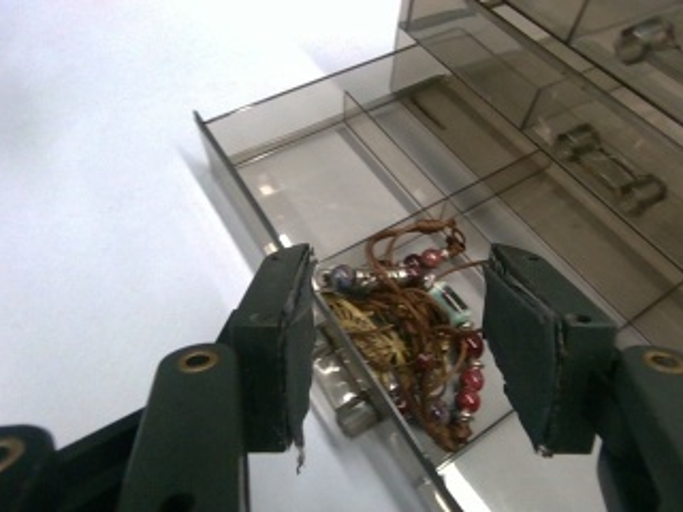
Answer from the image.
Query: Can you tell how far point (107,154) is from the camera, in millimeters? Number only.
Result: 210
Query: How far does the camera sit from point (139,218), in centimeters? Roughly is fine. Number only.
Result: 19
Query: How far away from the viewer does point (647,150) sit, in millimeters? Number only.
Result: 131
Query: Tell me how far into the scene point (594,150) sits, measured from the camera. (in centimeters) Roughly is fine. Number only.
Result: 14
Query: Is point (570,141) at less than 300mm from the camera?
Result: yes
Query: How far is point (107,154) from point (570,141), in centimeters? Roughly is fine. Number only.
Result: 19
